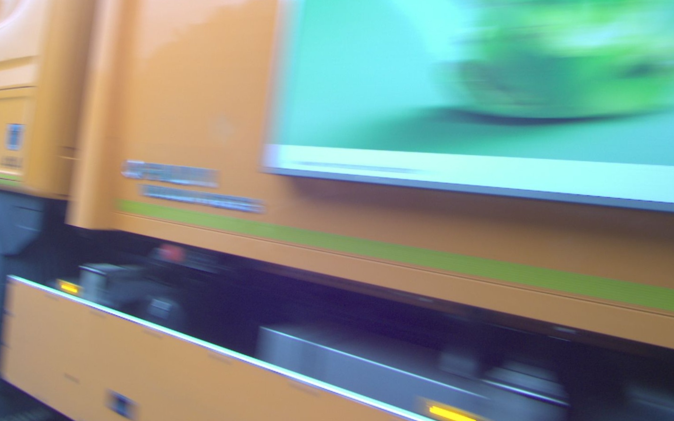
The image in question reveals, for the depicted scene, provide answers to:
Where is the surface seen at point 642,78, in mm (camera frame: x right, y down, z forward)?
(720, -301, 1167)

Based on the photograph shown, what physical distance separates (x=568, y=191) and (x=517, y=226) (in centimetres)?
13

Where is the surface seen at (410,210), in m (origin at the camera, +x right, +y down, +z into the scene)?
(0.19, 0.00, 1.22)

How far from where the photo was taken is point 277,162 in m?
1.42

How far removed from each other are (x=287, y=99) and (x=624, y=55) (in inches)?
34.4

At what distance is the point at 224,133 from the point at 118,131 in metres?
0.78

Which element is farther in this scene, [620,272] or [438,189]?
[620,272]

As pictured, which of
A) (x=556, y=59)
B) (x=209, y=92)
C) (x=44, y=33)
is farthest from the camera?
(x=44, y=33)

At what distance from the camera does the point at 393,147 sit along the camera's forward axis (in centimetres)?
143

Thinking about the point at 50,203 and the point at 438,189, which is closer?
the point at 438,189

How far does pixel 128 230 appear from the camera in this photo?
251 centimetres

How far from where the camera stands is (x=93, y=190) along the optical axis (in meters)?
2.07

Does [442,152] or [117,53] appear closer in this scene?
[442,152]

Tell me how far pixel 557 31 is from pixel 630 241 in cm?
55

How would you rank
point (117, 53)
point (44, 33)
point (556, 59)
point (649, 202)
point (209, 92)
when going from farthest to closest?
point (44, 33) > point (117, 53) > point (209, 92) > point (556, 59) > point (649, 202)

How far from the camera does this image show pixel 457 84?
1.17m

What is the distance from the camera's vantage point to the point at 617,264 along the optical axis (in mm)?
1251

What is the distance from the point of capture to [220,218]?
1817mm

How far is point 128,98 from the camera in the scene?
2.16m

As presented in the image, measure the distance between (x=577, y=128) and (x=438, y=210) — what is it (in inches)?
13.7

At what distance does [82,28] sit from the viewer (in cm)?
208

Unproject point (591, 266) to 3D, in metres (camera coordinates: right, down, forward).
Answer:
(0.65, 0.14, 1.26)

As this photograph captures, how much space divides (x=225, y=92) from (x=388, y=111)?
0.69 m
